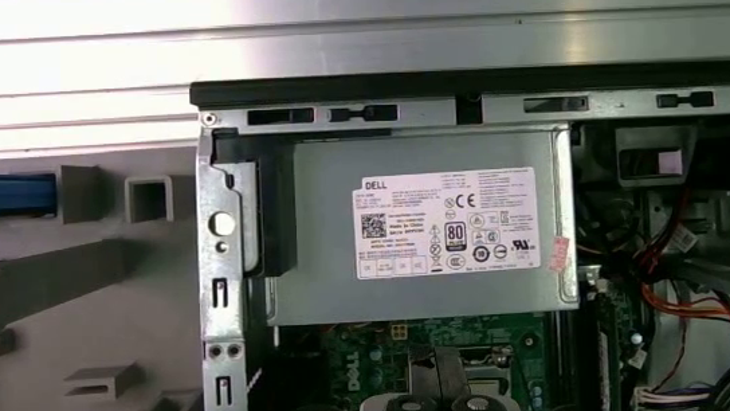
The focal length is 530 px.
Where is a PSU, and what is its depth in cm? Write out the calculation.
Position in the image: (426, 233)
Edges: (295, 233), (572, 218)
Span in the image = √((572 - 295)² + (233 - 218)²) = 277 px
Real span ≈ 11.7 cm
Depth = focal length · real span / span in the image = 530 · 11.7 / 277 = 22.4 cm
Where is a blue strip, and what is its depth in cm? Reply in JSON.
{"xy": [16, 195], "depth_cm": 30.2}
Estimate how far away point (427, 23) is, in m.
0.387
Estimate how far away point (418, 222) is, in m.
0.223
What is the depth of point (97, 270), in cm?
33.9
